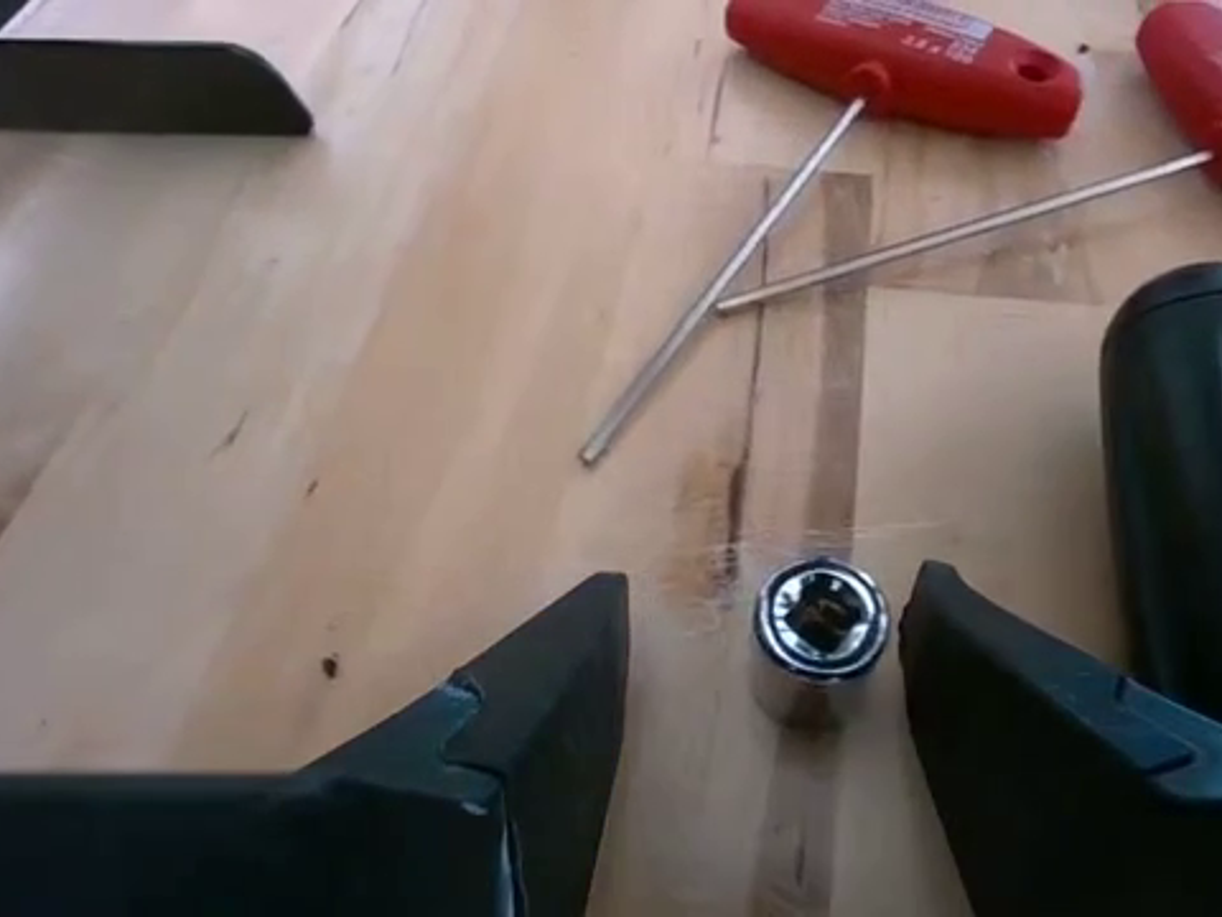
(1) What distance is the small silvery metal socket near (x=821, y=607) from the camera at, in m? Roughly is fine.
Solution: 0.09 meters
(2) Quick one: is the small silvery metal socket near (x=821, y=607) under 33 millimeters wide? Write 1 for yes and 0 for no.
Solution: 1
